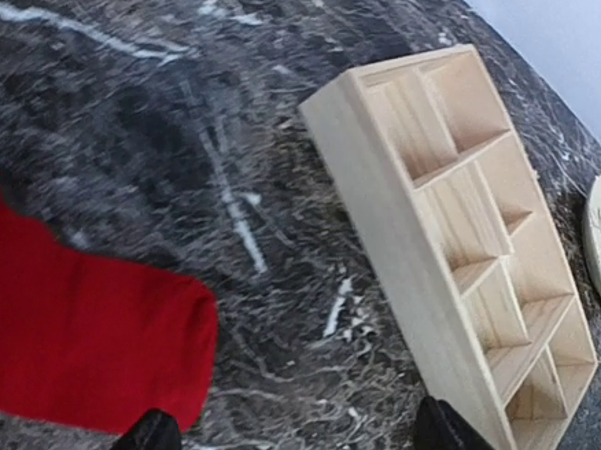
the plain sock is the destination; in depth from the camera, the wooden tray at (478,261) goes closer
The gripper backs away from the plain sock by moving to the right.
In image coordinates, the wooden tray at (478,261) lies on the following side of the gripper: right.
